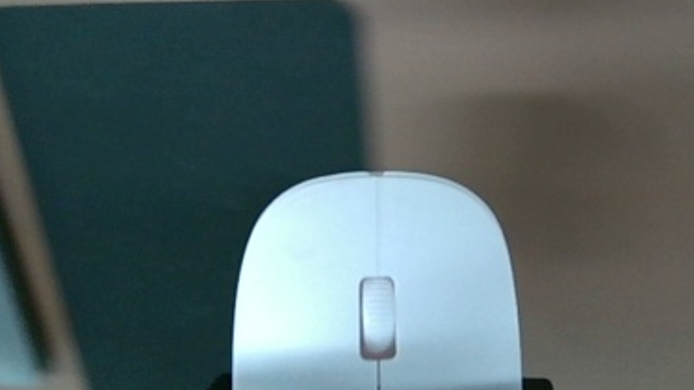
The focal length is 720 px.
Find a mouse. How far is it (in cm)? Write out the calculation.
Position in the image: (377, 327)
Edge pixels: (232, 375), (520, 375)
Span in the image = 520 − 232 = 288 px
Physical span ≈ 5.9 cm
Distance = focal length × physical span ÷ span in the image = 720 × 5.9 ÷ 288 = 14.8 cm
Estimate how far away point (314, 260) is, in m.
0.148
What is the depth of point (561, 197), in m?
0.280
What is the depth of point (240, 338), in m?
0.148
